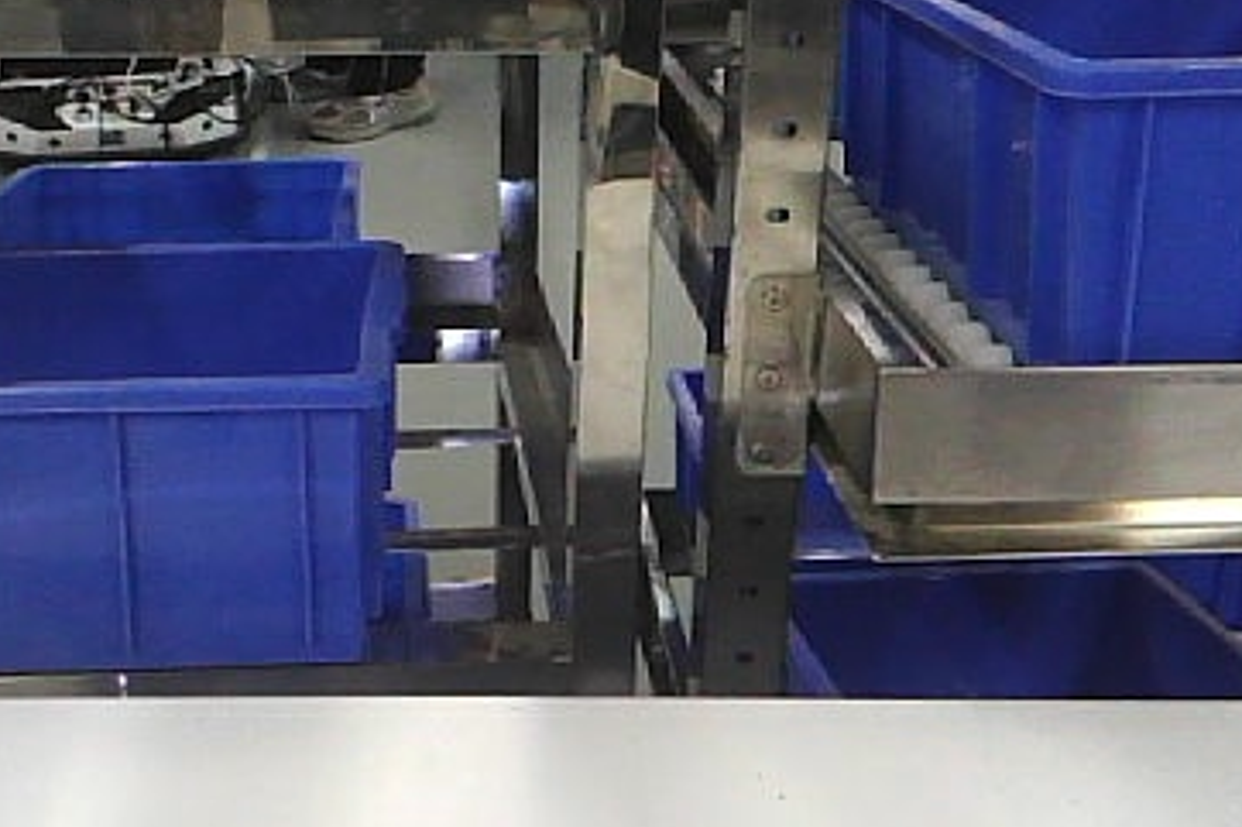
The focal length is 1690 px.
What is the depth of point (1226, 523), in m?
0.867
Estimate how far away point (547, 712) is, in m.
0.850
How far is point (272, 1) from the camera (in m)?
0.821
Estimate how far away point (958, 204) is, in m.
0.983
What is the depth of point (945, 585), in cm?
143.9
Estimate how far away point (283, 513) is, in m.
0.938
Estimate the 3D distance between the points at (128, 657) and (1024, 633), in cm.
83.0
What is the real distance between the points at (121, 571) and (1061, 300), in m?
0.521
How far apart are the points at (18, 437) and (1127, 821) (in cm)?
59.5
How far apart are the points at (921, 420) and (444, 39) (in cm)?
29.7
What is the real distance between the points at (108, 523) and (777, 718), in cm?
37.5
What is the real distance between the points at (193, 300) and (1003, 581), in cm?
72.5
